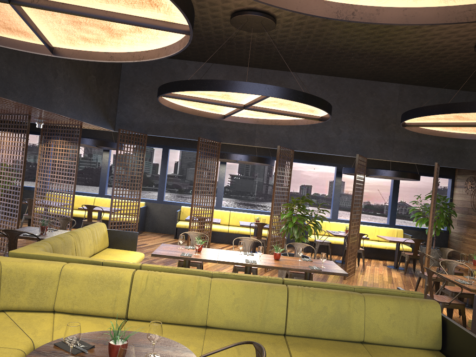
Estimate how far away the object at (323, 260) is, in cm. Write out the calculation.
Opposite edges: (323, 252), (323, 267)
Physical span ≈ 22.2 cm
Apparent span = 267 - 252 = 15 px
Focal length ≈ 410 px
Distance from the camera = focal length · physical span / apparent span = 410 · 22.2 / 15 = 606.8 cm
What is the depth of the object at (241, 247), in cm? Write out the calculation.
Opposite edges: (242, 240), (240, 252)
Physical span ≈ 17.9 cm
Apparent span = √((242 - 240)² + (252 - 240)²) = 12 px
Distance from the camera = focal length · physical span / apparent span = 410 · 17.9 / 12 = 611.6 cm
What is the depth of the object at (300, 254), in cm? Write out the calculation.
Opposite edges: (301, 247), (299, 261)
Physical span ≈ 21.8 cm
Apparent span = √((301 - 299)² + (261 - 247)²) = 14 px
Distance from the camera = focal length · physical span / apparent span = 410 · 21.8 / 14 = 638.4 cm
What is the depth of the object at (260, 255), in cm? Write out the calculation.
Opposite edges: (260, 245), (259, 261)
Physical span ≈ 22.3 cm
Apparent span = √((260 - 259)² + (261 - 245)²) = 16 px
Distance from the camera = focal length · physical span / apparent span = 410 · 22.3 / 16 = 571.4 cm
